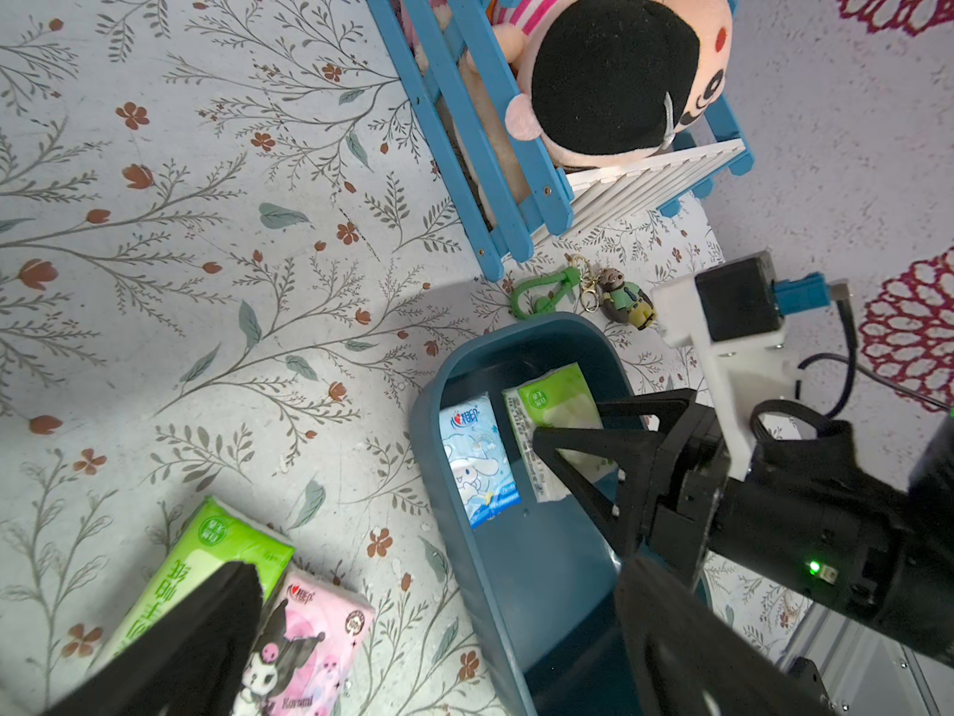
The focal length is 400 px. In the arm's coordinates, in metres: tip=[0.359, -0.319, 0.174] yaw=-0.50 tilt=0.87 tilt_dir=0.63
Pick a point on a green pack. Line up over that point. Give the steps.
Green pack: pixel (220, 538)
Spot straight below the gripper: (321, 523)
Error right in the picture ≈ -0.052 m
Error up in the picture ≈ -0.002 m
Picture right, in the arm's axes = (cos(yaw), sin(yaw)) = (cos(-0.50), sin(-0.50)) = (0.878, -0.479)
Picture up, in the arm's axes = (-sin(yaw), cos(yaw)) = (0.479, 0.878)
Move = error right · picture right + error up · picture up = -0.052 · (0.878, -0.479) + (-0.002) · (0.479, 0.878) = (-0.047, 0.023) m
Target = tip + move = (0.359, -0.319) + (-0.047, 0.023) = (0.312, -0.296) m
Distance to move = √((-0.047)² + 0.023²) = 0.052 m
Lined up before moving (within 0.02 m)? 0.052 ≥ 0.02, so no
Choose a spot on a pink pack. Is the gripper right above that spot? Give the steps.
Pink pack: pixel (319, 622)
Spot straight below the gripper: (321, 523)
Error right in the picture ≈ -0.001 m
Error up in the picture ≈ -0.044 m
Picture right, in the arm's axes = (cos(yaw), sin(yaw)) = (cos(-0.50), sin(-0.50)) = (0.878, -0.479)
Picture up, in the arm's axes = (-sin(yaw), cos(yaw)) = (0.479, 0.878)
Move = error right · picture right + error up · picture up = -0.001 · (0.878, -0.479) + (-0.044) · (0.479, 0.878) = (-0.022, -0.038) m
Target = tip + move = (0.359, -0.319) + (-0.022, -0.038) = (0.337, -0.357) m
Distance to move = √((-0.022)² + (-0.038)²) = 0.044 m
Lined up (within 0.02 m)? 0.044 ≥ 0.02, so no
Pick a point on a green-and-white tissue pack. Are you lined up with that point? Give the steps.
Green-and-white tissue pack: pixel (554, 401)
Spot straight below the gripper: (321, 523)
Error right in the picture ≈ 0.137 m
Error up in the picture ≈ 0.070 m
Picture right, in the arm's axes = (cos(yaw), sin(yaw)) = (cos(-0.50), sin(-0.50)) = (0.878, -0.479)
Picture up, in the arm's axes = (-sin(yaw), cos(yaw)) = (0.479, 0.878)
Move = error right · picture right + error up · picture up = 0.137 · (0.878, -0.479) + 0.070 · (0.479, 0.878) = (0.154, -0.004) m
Target = tip + move = (0.359, -0.319) + (0.154, -0.004) = (0.513, -0.323) m
Distance to move = √(0.154² + (-0.004)²) = 0.154 m
Lined up (within 0.02 m)? 0.154 ≥ 0.02, so no
